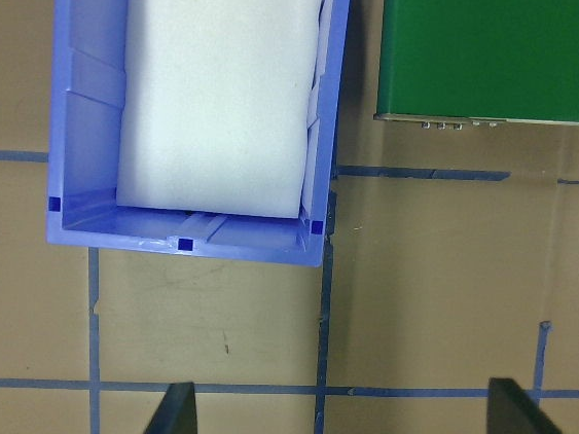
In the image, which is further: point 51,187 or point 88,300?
point 88,300

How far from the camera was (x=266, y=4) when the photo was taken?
1.424 ft

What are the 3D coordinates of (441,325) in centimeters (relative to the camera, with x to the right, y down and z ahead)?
(16.6, 11.8, 51.3)

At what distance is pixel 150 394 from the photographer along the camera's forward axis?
525 mm

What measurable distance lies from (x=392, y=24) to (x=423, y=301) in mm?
283

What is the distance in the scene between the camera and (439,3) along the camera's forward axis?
1.310 feet

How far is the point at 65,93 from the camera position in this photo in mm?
352

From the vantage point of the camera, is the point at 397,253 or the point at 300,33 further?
the point at 397,253

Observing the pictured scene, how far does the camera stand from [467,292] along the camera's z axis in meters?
0.508

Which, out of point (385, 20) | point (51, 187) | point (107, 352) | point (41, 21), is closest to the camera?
point (51, 187)

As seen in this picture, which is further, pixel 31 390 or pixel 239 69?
pixel 31 390

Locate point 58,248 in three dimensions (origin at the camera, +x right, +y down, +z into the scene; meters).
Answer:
(-0.240, 0.033, 0.501)

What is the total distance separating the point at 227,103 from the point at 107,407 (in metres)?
0.356

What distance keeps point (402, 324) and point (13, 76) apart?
0.471 meters

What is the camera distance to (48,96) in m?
0.479

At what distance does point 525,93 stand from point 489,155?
90 millimetres

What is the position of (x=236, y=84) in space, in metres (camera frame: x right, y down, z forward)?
(-0.049, -0.123, 0.444)

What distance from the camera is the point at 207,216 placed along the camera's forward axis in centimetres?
45.6

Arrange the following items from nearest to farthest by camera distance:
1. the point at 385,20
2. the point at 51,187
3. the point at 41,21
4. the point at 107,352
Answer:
the point at 51,187 → the point at 385,20 → the point at 41,21 → the point at 107,352

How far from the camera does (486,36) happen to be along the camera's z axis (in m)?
0.402

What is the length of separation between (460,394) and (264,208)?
30.5 centimetres

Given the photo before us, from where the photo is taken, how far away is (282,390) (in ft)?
1.719

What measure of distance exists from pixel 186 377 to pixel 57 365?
14.0 cm
